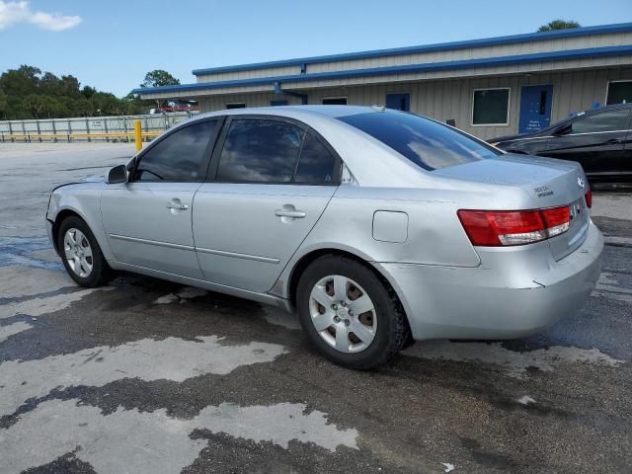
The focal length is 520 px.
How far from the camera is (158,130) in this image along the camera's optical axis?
37281mm

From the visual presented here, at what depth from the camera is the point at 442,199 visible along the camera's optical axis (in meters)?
2.64

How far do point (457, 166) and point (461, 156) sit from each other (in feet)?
0.94

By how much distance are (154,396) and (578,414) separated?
2.26 meters

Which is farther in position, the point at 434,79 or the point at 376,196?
the point at 434,79

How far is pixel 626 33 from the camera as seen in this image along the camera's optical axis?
12.9m

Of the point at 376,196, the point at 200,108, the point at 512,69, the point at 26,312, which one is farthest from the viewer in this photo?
the point at 200,108

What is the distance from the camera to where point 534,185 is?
2688 mm

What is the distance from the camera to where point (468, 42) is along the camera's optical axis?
15.0m

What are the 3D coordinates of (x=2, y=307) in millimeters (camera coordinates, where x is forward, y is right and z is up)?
(4438, -2692, -606)

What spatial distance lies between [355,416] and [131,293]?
2.83 metres

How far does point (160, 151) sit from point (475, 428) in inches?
119

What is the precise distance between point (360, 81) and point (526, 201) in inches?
562

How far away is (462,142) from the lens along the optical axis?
3.65 m

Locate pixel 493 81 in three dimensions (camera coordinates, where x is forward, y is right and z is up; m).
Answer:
(14.66, 5.03, 4.41)

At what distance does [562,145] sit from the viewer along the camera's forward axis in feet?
28.6

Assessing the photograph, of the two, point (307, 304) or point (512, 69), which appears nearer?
point (307, 304)

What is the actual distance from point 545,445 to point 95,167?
59.3ft

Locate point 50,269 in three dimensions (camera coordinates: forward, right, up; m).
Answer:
(5.57, -2.86, -0.35)

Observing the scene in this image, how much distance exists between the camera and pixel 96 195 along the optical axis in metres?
4.45

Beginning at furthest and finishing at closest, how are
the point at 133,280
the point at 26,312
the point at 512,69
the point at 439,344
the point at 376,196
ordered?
the point at 512,69, the point at 133,280, the point at 26,312, the point at 439,344, the point at 376,196

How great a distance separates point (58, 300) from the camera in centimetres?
455
